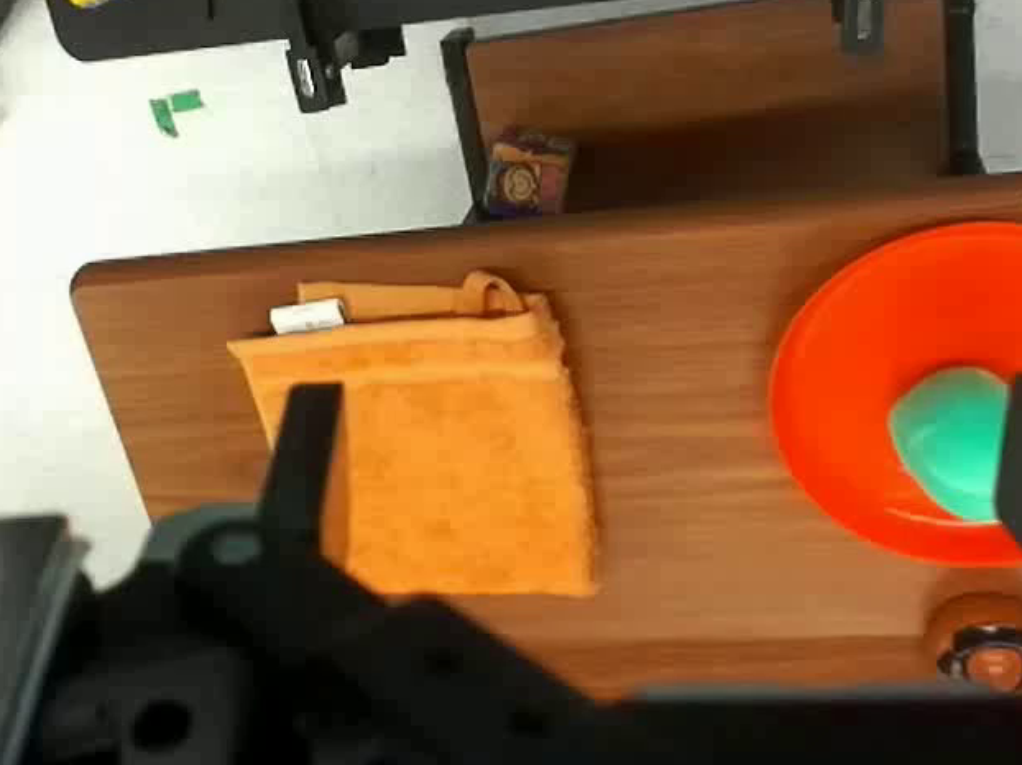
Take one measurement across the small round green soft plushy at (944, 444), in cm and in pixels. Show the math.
Real size ≈ 6.1 cm
Opposite edges: (938, 503), (953, 369)
Apparent size = √((953 - 938)² + (503 - 369)²) = 135 px
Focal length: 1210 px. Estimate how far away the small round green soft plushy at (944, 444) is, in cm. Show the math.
Distance from the camera = focal length · real size / apparent size = 1210 · 6.1 / 135 = 54.7 cm
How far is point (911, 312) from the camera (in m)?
0.569
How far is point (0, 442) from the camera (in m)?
1.908
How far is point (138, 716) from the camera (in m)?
0.108
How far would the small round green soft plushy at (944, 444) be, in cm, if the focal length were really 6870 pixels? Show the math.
Distance from the camera = focal length · real size / apparent size = 6870 · 6.1 / 135 = 310.4 cm
